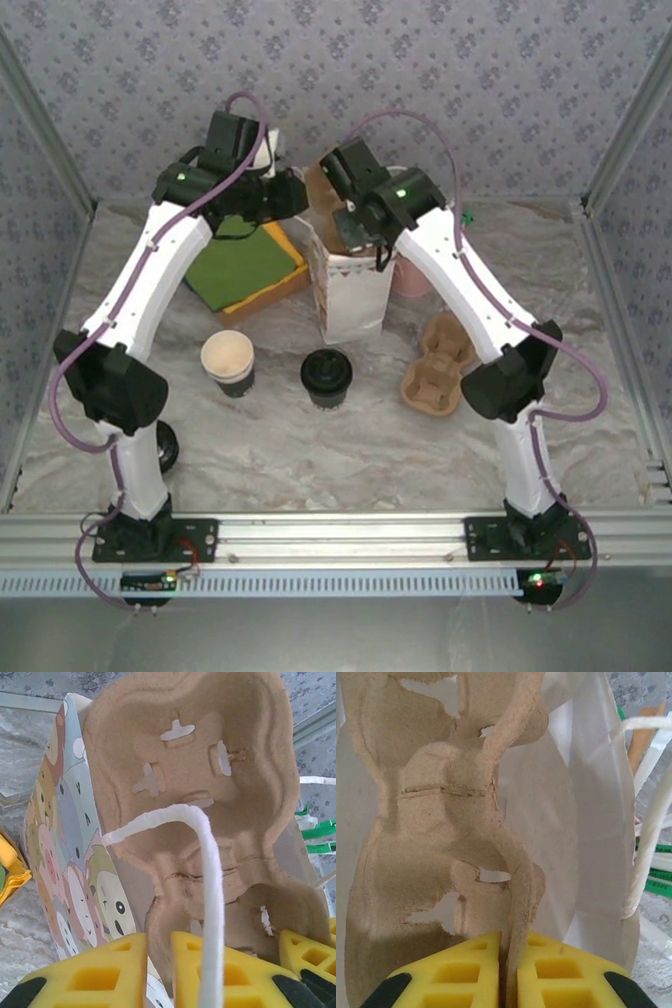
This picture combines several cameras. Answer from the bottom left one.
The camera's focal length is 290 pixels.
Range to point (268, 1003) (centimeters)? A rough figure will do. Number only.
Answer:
5
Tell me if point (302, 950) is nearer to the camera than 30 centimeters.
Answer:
Yes
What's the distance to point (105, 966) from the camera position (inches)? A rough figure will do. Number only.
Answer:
3
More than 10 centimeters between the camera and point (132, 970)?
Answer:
No
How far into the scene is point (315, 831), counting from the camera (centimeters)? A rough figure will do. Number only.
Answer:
33
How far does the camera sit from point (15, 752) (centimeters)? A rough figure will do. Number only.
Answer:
37
